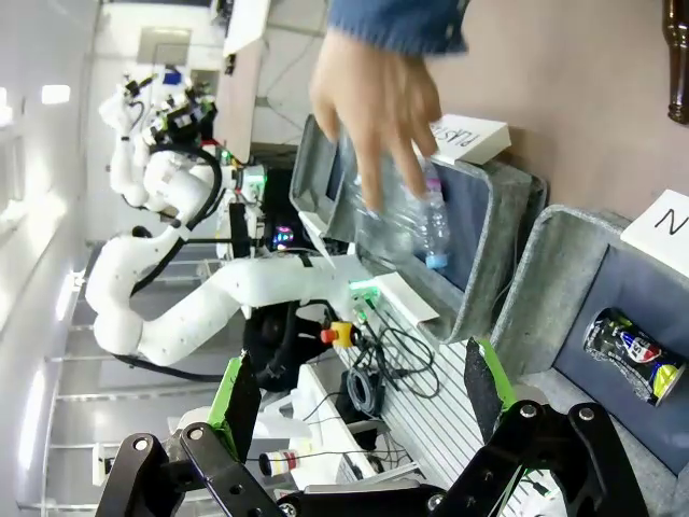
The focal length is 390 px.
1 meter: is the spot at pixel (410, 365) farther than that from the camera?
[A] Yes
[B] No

B

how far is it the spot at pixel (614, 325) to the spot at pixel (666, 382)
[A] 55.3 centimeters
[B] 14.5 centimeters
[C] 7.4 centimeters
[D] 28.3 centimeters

C

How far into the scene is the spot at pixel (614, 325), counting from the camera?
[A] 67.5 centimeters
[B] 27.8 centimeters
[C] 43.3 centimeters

B

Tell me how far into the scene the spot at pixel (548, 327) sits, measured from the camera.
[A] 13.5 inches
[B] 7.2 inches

A

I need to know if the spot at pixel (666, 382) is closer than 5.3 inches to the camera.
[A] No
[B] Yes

A

